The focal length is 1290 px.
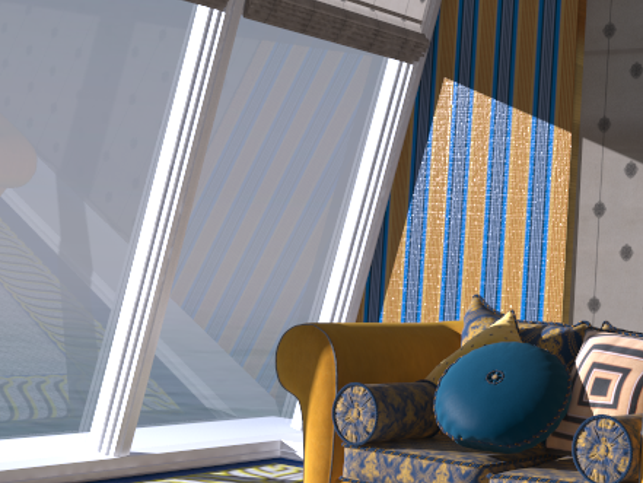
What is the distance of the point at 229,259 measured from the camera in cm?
3127

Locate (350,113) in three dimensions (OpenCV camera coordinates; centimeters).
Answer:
(74, -322, 3252)

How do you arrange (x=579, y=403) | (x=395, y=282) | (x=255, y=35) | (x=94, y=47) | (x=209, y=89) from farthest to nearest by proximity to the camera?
(x=255, y=35)
(x=94, y=47)
(x=395, y=282)
(x=209, y=89)
(x=579, y=403)

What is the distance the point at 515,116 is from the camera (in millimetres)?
6647

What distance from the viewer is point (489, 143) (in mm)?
6748

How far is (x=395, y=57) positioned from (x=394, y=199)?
0.79 metres

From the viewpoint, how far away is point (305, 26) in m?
6.29

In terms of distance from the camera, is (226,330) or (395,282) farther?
(226,330)

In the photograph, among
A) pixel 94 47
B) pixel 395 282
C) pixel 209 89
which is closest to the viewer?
pixel 209 89

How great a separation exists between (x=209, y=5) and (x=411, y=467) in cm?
247

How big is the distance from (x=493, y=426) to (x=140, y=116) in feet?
86.2

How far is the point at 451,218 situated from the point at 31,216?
22.9 m

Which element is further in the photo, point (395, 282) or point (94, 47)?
point (94, 47)

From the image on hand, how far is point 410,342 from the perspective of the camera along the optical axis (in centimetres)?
497

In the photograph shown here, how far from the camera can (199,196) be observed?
3070 centimetres

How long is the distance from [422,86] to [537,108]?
759 mm

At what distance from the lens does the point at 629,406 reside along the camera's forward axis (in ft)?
13.6

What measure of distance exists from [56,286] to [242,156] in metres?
5.30

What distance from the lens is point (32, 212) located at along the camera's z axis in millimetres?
28738

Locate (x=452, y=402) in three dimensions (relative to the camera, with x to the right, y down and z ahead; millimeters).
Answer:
(440, 538, 4332)

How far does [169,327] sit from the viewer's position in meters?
30.7

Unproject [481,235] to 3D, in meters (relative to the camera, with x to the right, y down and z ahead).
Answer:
(0.84, -0.03, 6.74)

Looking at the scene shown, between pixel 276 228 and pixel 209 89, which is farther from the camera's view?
pixel 276 228
